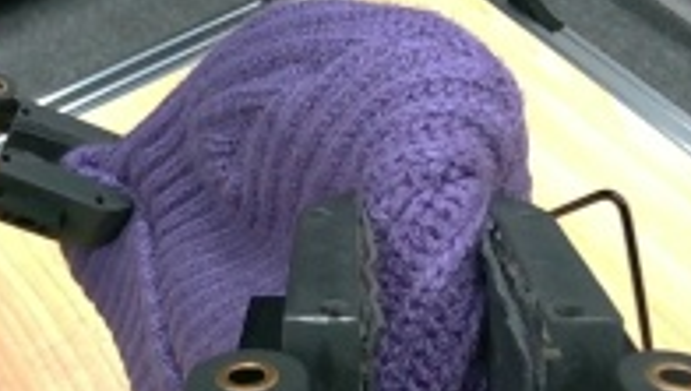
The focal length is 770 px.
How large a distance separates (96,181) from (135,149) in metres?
0.014

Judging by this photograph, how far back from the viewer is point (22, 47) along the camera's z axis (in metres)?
1.442

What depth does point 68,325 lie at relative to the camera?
40.3cm

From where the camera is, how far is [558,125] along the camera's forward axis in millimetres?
487

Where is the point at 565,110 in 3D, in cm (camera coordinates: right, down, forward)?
(14.2, -5.5, 49.4)

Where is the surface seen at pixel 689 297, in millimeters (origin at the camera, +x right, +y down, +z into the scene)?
(185, 55, 409)

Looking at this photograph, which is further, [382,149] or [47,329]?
[47,329]

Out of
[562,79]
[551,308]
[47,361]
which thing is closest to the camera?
[551,308]

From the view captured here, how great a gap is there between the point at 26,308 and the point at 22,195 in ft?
0.754

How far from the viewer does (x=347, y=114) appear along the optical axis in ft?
0.444

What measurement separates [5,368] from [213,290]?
0.264 meters

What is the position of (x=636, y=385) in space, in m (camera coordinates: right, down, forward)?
(0.026, 0.017, 0.068)

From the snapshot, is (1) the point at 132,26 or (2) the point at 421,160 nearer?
(2) the point at 421,160

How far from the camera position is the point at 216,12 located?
1.504 metres

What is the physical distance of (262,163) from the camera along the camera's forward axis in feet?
0.541

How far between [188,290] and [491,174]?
91mm

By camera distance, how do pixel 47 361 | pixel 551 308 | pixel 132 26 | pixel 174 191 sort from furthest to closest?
pixel 132 26
pixel 47 361
pixel 174 191
pixel 551 308

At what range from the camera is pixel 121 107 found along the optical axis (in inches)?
19.84

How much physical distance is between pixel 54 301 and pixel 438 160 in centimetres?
35.1

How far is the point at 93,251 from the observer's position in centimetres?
22.7

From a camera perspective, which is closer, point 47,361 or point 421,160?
point 421,160

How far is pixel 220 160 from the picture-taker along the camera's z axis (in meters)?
0.180
